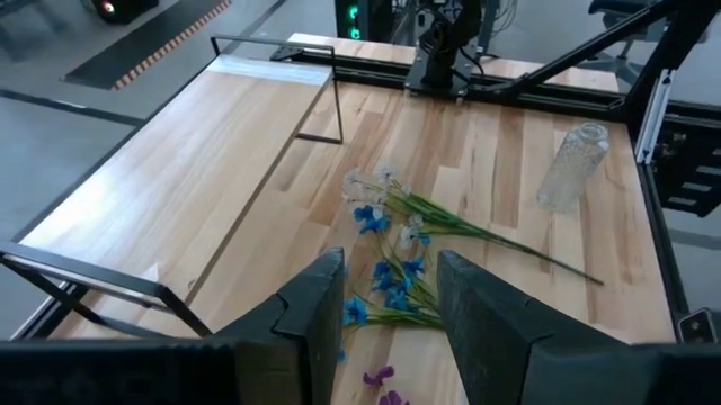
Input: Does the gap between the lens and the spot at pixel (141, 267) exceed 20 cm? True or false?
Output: true
